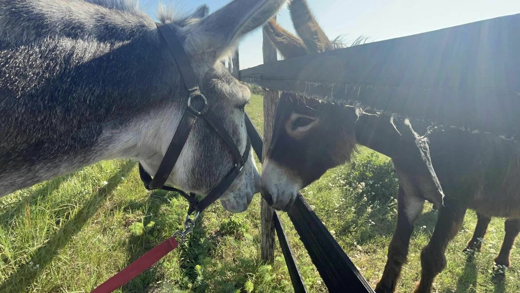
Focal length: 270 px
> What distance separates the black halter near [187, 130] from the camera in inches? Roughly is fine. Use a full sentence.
The distance between the lens and the black halter near [187, 130] is 28 inches.
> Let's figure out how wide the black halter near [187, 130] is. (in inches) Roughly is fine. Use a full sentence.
The black halter near [187, 130] is approximately 13 inches in width.
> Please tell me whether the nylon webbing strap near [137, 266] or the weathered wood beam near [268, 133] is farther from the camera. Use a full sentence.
Out of the nylon webbing strap near [137, 266] and the weathered wood beam near [268, 133], the one further from the camera is the weathered wood beam.
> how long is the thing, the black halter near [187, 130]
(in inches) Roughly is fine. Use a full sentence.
Along its longest axis, the black halter near [187, 130] measures 20 inches.
